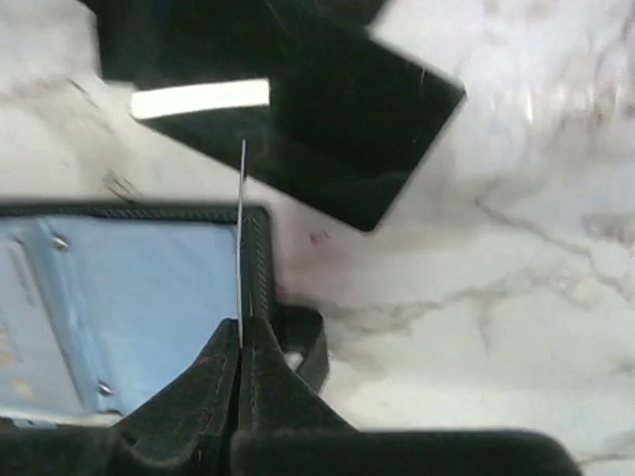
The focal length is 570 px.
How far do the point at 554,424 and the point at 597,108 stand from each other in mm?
119

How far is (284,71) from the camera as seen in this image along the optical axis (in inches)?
6.43

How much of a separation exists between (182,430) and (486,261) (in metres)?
0.134

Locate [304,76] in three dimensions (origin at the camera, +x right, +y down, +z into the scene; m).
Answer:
(-0.004, -0.046, 0.163)

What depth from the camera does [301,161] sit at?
0.580ft

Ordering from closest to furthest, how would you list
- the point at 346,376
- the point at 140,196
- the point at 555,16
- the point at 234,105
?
the point at 555,16
the point at 234,105
the point at 140,196
the point at 346,376

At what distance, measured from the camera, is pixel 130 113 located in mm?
177

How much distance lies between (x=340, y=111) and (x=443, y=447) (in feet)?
0.468

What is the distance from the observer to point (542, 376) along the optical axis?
0.206 meters

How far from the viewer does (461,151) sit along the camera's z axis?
0.170 metres

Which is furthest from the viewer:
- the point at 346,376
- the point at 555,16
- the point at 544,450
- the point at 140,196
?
the point at 346,376

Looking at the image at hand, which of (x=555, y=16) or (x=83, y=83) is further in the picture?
(x=83, y=83)

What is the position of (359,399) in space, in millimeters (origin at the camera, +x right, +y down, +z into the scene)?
(16, 63, 224)

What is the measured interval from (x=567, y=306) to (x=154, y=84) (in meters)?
0.149

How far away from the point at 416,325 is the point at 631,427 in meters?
0.088

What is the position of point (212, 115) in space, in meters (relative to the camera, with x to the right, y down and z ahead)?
(-0.032, -0.037, 0.173)

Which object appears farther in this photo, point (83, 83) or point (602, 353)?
point (602, 353)

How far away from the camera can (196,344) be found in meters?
0.207

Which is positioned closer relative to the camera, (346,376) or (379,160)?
(379,160)

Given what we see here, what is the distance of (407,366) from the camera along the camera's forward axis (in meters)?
0.212

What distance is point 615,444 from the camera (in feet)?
0.714

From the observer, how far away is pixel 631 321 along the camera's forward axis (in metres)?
0.191

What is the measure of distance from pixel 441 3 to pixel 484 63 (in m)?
0.020
